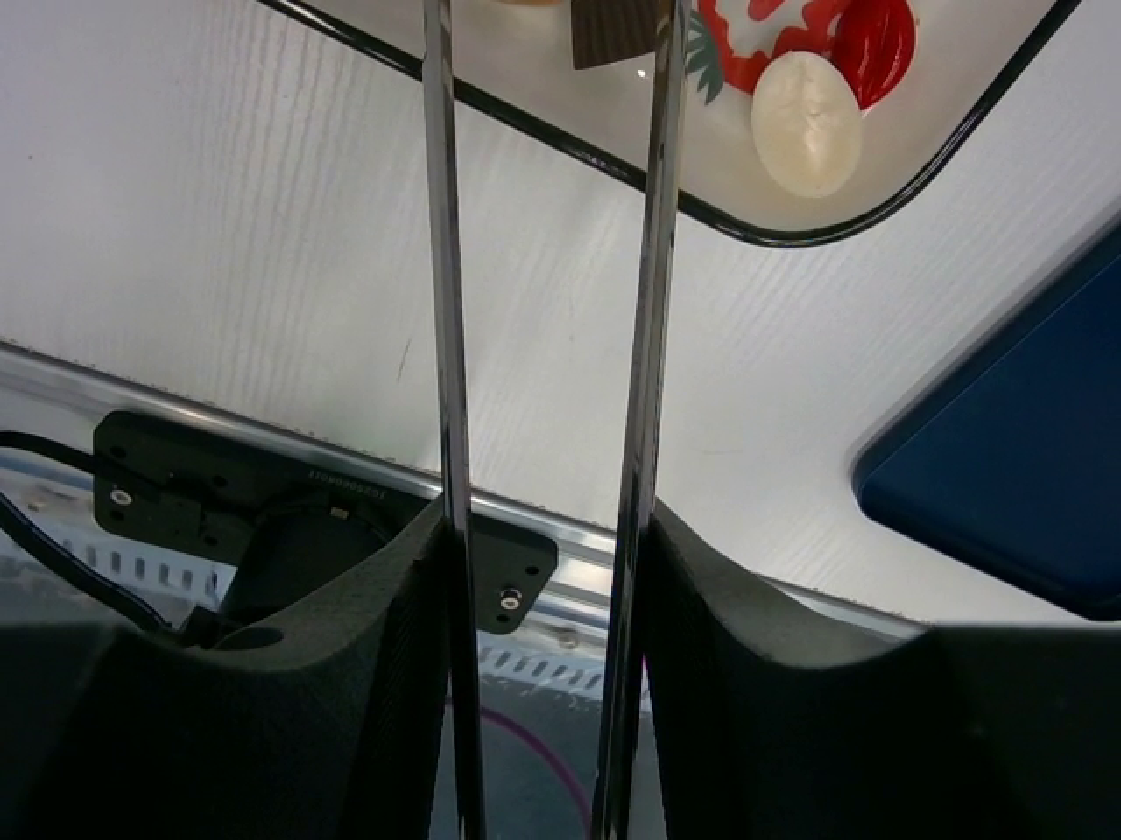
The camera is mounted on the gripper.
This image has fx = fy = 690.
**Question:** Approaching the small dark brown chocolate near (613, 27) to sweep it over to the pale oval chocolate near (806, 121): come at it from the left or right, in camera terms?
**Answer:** left

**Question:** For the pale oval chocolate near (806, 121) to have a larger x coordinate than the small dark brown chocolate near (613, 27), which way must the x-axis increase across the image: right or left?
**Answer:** right

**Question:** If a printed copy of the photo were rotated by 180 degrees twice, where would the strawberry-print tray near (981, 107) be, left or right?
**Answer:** right

